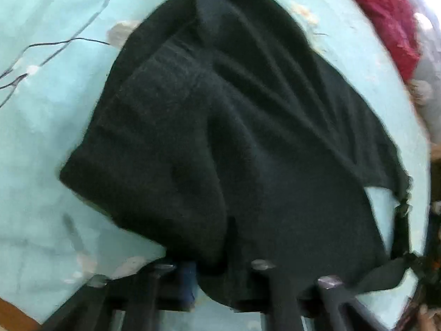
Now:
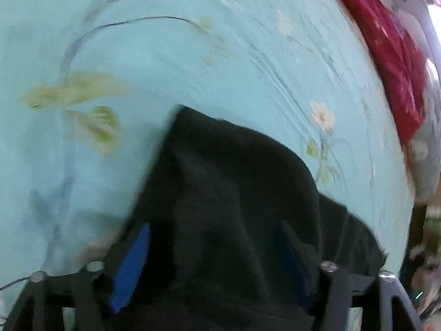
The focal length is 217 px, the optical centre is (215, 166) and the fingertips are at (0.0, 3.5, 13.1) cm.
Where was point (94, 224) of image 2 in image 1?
[125, 13]
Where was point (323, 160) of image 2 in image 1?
[313, 40]
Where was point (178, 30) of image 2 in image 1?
out of view
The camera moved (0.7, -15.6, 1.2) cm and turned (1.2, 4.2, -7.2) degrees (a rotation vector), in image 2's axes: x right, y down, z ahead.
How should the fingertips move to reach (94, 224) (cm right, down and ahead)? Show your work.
In image 1: (125, 13)
Lens distortion: too large to triangulate
Depth by eye ≈ 11.2 cm
Right of the camera ≈ -7.2 cm
Down from the camera ≈ 3.4 cm
From the fingertips = (right, down, depth) - fingertips = (-7.2, 3.4, 11.2) - (0.0, 3.5, 13.1) = (-7.2, -0.1, -1.9) cm
Is that point where the fingertips would close? no
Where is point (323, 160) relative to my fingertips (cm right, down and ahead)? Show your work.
In image 1: (313, 40)
Lens distortion: too large to triangulate
Depth by eye ≈ 25.3 cm
Right of the camera ≈ 13.9 cm
Down from the camera ≈ -0.8 cm
From the fingertips = (right, down, depth) - fingertips = (13.9, -0.8, 25.3) - (0.0, 3.5, 13.1) = (13.9, -4.3, 12.2) cm
Is that point where the fingertips would close? no
